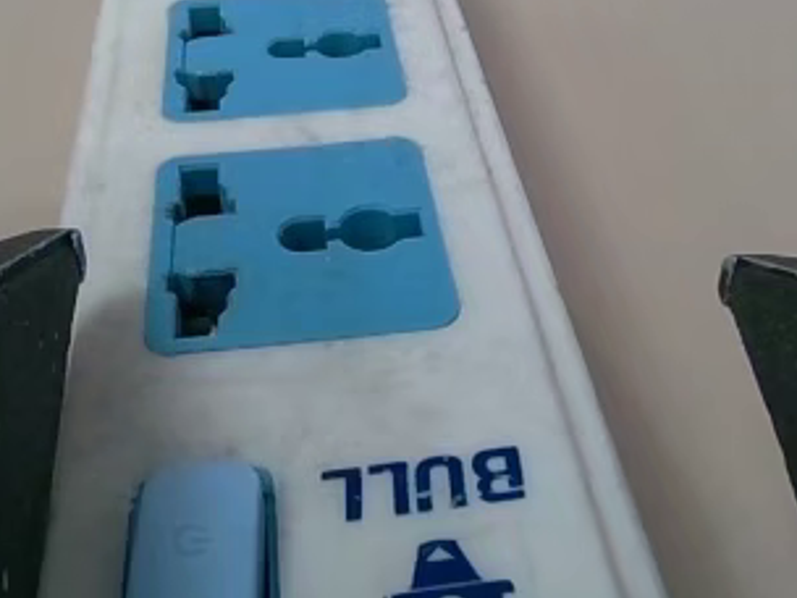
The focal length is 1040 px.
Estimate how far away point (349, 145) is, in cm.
12.4
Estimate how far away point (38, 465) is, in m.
0.086
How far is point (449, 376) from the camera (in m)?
0.096
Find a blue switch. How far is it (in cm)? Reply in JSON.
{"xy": [200, 557], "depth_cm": 8.0}
